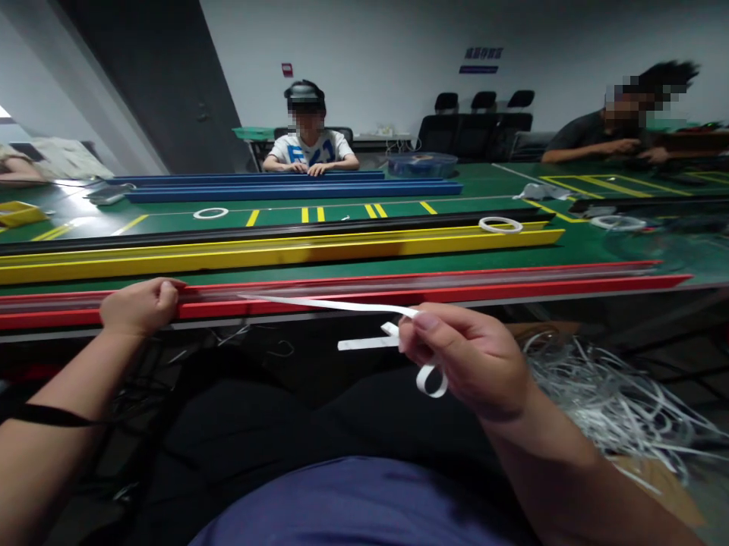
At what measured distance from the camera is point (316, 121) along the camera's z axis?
44.94 inches

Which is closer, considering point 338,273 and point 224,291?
point 224,291

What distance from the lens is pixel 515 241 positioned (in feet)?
1.937

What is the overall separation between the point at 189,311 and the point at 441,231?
22.65 inches

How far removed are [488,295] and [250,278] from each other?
48.5 cm

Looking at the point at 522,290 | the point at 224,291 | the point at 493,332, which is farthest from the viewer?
the point at 522,290

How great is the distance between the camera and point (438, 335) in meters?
0.148

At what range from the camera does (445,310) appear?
166mm

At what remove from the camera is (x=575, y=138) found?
4.728ft

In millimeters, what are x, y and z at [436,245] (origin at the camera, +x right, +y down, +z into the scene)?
(166, -86, 556)

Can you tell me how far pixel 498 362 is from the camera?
14.9 cm

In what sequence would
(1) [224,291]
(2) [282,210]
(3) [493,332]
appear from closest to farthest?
(3) [493,332] → (1) [224,291] → (2) [282,210]

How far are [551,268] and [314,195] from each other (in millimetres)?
840

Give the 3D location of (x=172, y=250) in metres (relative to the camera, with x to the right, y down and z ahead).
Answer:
(-0.455, -0.070, 0.524)

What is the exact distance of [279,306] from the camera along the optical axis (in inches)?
15.41

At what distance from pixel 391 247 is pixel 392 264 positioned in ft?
0.169

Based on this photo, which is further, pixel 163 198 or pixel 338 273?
pixel 163 198

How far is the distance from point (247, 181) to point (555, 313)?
6.454ft

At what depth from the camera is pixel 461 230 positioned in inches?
23.65

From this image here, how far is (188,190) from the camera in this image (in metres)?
0.948

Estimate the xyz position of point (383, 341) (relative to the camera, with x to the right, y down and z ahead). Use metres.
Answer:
(0.014, 0.071, 0.185)

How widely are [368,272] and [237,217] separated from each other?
55.6 cm
